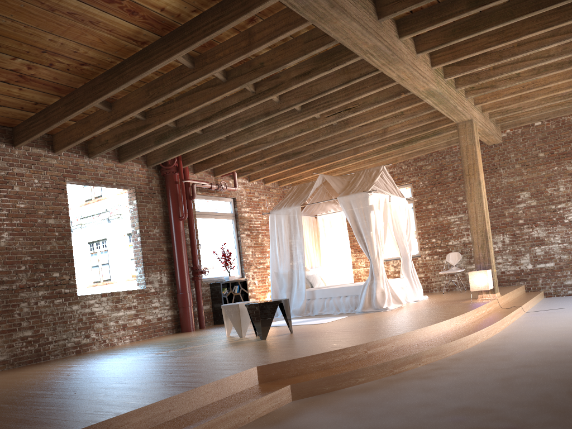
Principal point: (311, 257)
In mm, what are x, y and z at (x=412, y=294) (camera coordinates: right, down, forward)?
(1997, 734, 9635)

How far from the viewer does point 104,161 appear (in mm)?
8274

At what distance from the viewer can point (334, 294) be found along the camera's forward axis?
29.9 ft

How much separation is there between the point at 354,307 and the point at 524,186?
482cm

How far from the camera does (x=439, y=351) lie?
5331 millimetres

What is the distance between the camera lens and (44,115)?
21.7ft

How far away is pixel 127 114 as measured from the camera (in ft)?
21.6

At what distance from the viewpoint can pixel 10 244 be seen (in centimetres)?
685

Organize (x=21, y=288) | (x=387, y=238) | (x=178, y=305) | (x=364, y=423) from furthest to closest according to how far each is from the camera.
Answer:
(x=387, y=238) → (x=178, y=305) → (x=21, y=288) → (x=364, y=423)

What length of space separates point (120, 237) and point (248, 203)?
53.8ft

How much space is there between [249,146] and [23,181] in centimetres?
380

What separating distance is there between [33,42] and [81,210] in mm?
24211

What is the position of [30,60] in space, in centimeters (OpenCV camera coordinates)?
(-308, -215, 539)

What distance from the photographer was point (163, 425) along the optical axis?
3498 millimetres

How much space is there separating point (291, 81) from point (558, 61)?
4.18 metres

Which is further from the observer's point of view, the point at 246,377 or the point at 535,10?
the point at 535,10

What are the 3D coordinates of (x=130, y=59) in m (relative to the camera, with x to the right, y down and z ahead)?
(-2.07, -2.26, 5.64)

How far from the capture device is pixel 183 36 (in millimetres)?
5187

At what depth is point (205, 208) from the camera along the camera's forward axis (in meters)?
10.3

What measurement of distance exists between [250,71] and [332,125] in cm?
297

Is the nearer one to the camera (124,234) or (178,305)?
(178,305)

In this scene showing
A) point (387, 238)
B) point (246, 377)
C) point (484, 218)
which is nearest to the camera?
point (246, 377)

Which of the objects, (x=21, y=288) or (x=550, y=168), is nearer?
(x=21, y=288)
